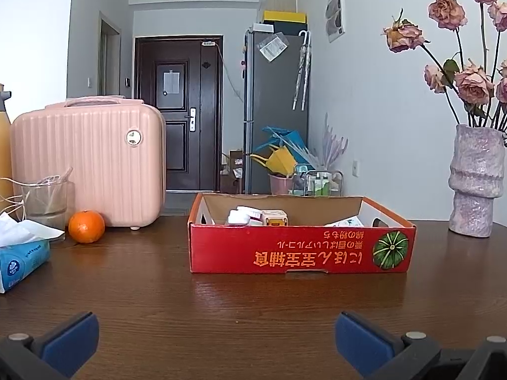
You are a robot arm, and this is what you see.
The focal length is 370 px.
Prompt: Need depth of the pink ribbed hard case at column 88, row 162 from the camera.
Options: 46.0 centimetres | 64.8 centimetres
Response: 64.8 centimetres

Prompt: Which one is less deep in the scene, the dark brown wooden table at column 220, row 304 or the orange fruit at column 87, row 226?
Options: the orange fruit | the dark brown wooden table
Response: the dark brown wooden table

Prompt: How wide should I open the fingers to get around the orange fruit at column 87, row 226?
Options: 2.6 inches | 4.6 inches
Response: 2.6 inches

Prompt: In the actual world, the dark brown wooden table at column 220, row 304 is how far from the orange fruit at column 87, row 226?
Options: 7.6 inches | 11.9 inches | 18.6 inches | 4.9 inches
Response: 11.9 inches

